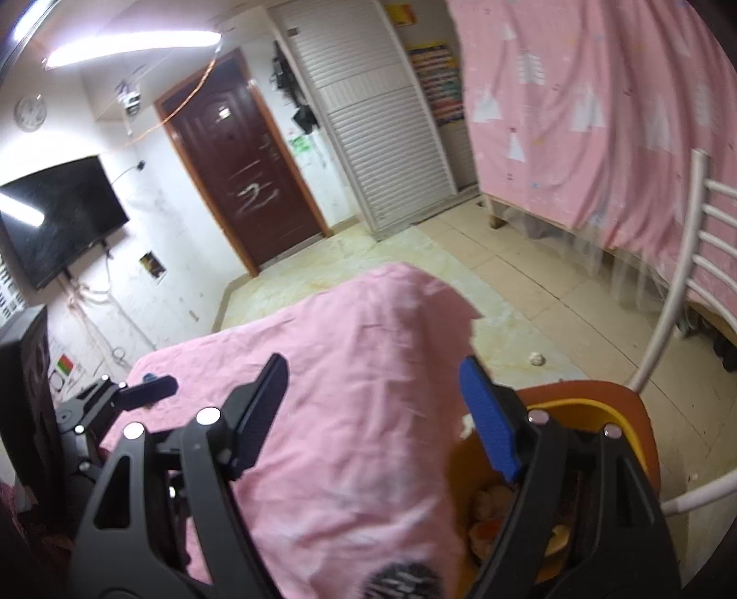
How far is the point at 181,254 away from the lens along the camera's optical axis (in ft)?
6.420

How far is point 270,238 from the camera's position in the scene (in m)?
2.531

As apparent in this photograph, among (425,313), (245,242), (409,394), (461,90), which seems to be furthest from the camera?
(245,242)

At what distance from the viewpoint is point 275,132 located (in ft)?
6.705

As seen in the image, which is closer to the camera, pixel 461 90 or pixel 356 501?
pixel 356 501

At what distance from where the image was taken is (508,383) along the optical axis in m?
0.896

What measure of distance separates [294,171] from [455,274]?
1.664 m

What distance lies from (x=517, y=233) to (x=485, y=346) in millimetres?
861

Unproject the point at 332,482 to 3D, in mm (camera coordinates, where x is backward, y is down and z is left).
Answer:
(-145, 119, 25)

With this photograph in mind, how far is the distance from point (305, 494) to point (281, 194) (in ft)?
8.378

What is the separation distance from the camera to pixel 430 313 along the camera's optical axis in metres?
0.293

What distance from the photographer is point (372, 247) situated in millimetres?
2100

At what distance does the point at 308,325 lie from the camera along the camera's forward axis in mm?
296

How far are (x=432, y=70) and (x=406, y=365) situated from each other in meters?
2.225

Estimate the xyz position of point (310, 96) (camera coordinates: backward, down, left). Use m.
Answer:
(-1.503, -1.258, 0.409)

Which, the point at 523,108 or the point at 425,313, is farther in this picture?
the point at 523,108

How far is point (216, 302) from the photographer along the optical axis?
7.309 ft
